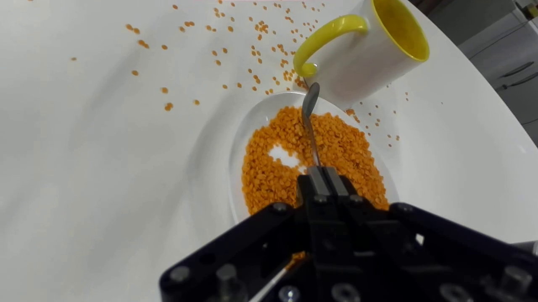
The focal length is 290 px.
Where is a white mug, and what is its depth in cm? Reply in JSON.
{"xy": [351, 69], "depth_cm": 27.0}
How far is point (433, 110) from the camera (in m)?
0.464
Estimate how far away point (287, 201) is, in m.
0.225
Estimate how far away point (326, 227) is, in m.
0.098
